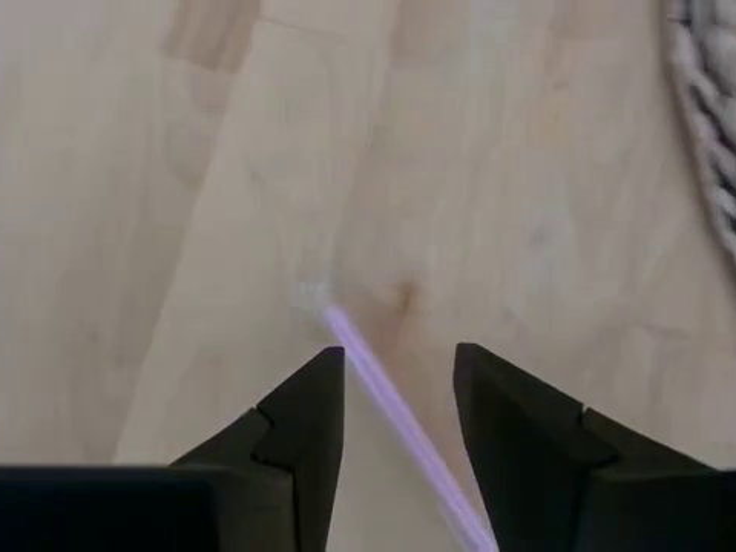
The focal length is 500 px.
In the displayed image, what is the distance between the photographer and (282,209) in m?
0.162

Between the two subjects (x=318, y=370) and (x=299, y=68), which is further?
(x=299, y=68)

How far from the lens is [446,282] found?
0.524 feet

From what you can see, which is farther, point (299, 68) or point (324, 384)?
point (299, 68)

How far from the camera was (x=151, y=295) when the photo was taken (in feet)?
0.519

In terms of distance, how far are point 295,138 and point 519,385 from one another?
0.375 feet

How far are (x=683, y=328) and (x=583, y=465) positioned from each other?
0.409 ft

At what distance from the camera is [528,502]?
0.238 ft

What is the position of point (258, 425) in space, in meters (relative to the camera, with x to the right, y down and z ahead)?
(-0.015, 0.020, 0.067)

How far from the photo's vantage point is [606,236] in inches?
6.38

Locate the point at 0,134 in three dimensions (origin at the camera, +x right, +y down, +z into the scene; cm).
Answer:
(-12.5, -4.8, 16.3)

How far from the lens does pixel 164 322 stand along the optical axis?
157 millimetres

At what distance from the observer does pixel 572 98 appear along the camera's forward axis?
0.547 feet

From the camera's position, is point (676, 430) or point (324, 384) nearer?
point (324, 384)

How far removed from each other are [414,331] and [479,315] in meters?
0.021

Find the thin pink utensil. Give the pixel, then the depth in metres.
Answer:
(387, 399), 0.156 metres

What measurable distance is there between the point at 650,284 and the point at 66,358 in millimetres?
189

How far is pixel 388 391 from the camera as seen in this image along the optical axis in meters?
0.156
